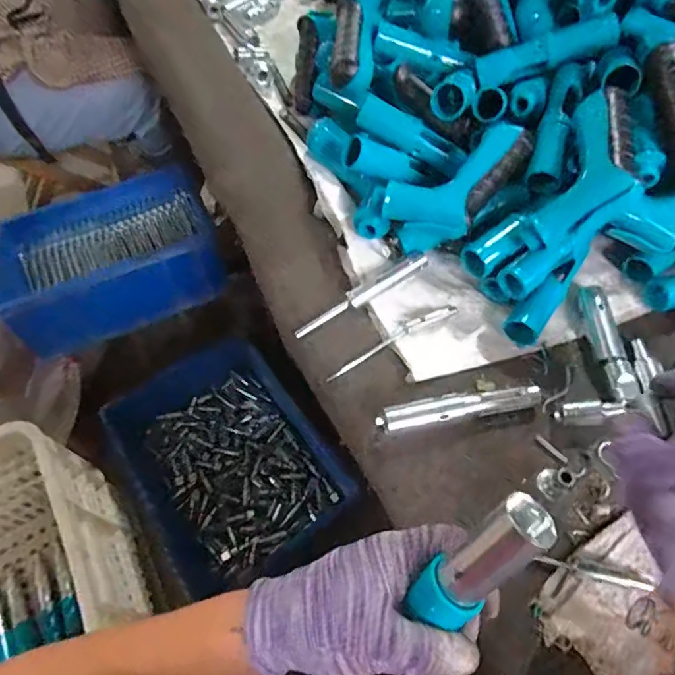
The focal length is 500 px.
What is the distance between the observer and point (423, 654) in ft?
0.75

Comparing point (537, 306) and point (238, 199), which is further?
point (238, 199)

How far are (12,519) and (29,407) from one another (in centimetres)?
20.0

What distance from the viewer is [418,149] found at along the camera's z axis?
472 millimetres

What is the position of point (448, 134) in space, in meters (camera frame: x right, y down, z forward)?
(0.108, -0.198, 0.484)

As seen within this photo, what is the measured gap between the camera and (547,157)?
0.42 meters

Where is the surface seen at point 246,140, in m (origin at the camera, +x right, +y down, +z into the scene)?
(-0.097, -0.210, 0.531)

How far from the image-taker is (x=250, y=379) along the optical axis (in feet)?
3.42

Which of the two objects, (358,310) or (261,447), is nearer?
(358,310)

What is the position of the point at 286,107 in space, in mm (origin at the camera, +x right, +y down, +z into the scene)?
(-60, -269, 581)

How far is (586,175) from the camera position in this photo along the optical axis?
38.4cm

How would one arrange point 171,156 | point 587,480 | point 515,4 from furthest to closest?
point 171,156 > point 515,4 > point 587,480

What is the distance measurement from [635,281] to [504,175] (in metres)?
0.16

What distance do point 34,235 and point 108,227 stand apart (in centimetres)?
11.6

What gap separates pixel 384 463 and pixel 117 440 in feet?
2.20

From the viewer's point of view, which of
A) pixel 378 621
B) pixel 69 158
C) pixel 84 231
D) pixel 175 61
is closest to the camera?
pixel 378 621

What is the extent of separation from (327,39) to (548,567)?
21.59 inches

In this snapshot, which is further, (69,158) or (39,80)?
(69,158)

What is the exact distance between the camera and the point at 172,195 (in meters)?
0.91

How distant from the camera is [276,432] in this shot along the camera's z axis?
984 mm

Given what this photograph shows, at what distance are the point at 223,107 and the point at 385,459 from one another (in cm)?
41.6

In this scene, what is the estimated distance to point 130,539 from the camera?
0.85 metres

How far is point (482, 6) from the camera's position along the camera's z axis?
474mm
